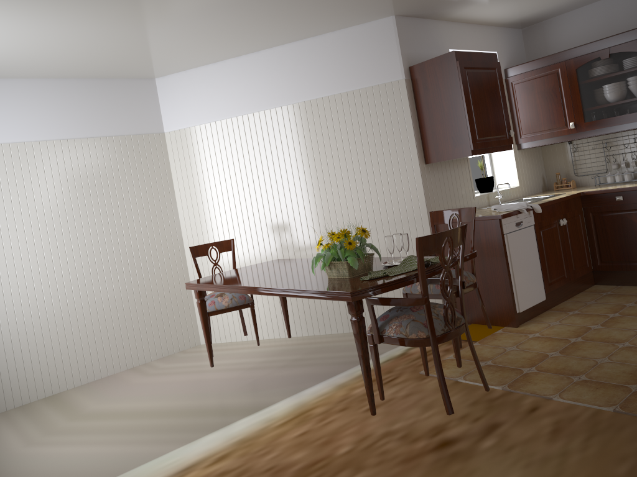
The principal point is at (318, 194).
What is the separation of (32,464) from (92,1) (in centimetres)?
255

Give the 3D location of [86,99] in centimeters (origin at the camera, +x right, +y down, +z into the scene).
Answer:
(-193, -80, 459)

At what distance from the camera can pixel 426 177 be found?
4329 millimetres

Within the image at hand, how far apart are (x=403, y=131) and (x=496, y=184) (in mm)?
1528

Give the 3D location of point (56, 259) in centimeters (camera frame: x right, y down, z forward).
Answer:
(-205, 51, 431)

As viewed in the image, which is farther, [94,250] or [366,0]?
[94,250]

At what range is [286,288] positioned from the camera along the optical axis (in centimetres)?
263

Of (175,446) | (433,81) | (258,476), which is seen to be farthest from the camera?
(433,81)

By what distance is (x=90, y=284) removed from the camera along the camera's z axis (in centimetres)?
445

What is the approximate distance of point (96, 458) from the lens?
290 cm

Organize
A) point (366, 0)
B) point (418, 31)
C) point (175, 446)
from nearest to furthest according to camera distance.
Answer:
point (175, 446)
point (366, 0)
point (418, 31)

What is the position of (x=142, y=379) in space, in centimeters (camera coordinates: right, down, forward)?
(-135, 142, 421)

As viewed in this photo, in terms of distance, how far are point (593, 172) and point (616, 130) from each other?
2.33ft

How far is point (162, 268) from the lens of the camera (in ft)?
15.9

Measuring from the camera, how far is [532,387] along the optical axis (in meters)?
2.85

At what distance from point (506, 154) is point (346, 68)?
1.85 meters

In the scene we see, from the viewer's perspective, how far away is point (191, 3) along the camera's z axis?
131 inches

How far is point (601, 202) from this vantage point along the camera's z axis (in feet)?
14.9

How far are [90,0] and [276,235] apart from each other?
93.1 inches

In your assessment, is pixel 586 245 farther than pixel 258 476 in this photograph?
Yes

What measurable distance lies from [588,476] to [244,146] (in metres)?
3.48

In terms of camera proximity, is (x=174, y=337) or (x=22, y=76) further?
(x=174, y=337)

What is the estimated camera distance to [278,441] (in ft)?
8.97
